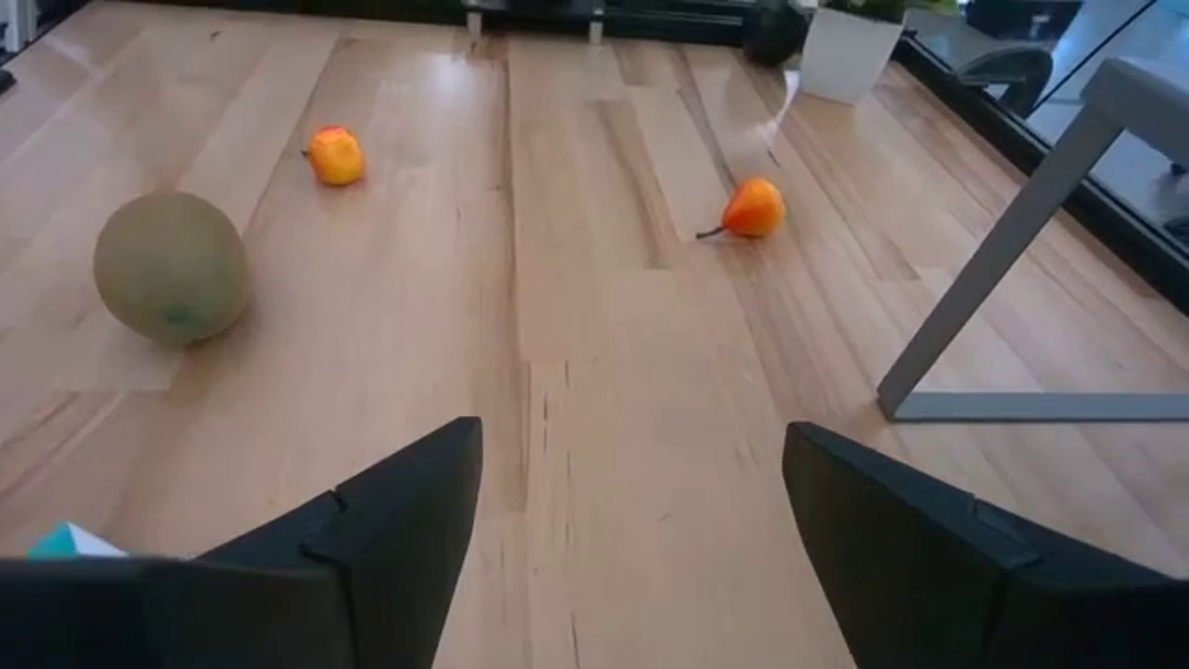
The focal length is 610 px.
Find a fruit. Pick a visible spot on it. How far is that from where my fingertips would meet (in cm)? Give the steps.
Where the fingertips would meet: at (650, 442), depth ≈ 10.9 cm
Fruit: at (171, 259), depth ≈ 22.8 cm
Ahead = object depth − fingertip depth = 22.8 − 10.9 = 11.9 cm
Right of the fingertips ≈ -16.9 cm
Down from the fingertips ≈ -4.8 cm
Distance = √(ahead² + right² + down²) = √(11.9² + (-16.9)² + (-4.8)²) = 21.2 cm
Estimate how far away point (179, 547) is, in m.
0.197
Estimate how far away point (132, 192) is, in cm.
32.4
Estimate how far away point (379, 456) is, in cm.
22.9
